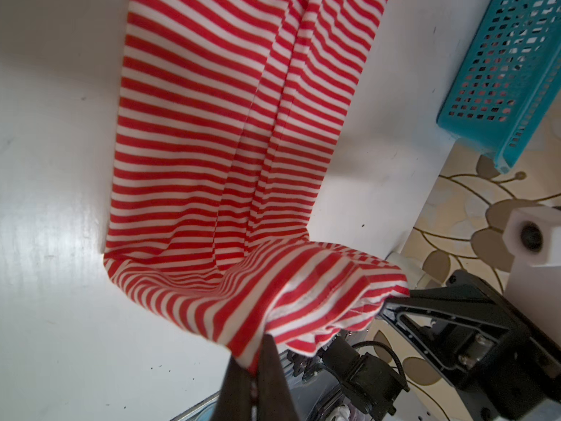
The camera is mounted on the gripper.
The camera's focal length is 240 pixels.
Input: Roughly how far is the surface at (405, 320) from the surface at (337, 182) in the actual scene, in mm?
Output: Roughly 160 millimeters
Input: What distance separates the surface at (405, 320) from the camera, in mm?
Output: Roughly 221 millimeters
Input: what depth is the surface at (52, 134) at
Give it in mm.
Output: Roughly 111 millimeters
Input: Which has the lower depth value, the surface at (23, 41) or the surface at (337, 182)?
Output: The surface at (23, 41)
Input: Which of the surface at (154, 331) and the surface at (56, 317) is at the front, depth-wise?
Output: The surface at (56, 317)
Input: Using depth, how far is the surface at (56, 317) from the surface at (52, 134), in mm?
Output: Roughly 115 millimeters
